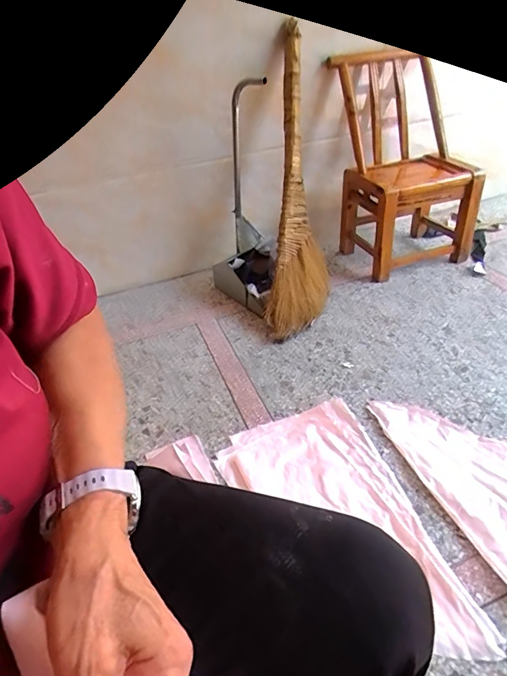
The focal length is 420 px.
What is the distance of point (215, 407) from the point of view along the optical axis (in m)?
1.073

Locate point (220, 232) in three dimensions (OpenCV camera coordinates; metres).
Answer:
(-0.113, -0.363, 1.450)

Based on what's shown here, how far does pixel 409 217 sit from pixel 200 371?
40.75 inches

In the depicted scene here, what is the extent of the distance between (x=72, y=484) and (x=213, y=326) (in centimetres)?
107.6

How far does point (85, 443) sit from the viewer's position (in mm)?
291

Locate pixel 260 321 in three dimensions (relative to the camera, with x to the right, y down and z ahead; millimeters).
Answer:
(23, -51, 1312)

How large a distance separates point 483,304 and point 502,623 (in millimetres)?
881

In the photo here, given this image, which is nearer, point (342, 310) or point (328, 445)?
point (328, 445)

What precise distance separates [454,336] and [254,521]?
40.40 inches

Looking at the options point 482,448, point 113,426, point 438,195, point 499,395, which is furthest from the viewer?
point 438,195

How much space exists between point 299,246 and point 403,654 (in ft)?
3.706

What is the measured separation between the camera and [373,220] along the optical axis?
55.57 inches

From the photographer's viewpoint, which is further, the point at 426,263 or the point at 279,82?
the point at 426,263

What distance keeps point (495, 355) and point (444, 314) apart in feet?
0.655

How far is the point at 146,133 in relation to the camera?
1.339 meters

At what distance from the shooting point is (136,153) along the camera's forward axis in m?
1.370

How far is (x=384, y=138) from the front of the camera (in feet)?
4.951

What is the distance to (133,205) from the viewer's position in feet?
4.741

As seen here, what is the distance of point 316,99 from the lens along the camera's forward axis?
4.848 feet

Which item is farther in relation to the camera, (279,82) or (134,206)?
(134,206)

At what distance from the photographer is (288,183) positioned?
129.9 centimetres

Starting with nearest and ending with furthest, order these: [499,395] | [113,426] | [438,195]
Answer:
[113,426] < [499,395] < [438,195]

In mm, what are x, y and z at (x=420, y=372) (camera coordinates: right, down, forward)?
(434, 90, 1096)
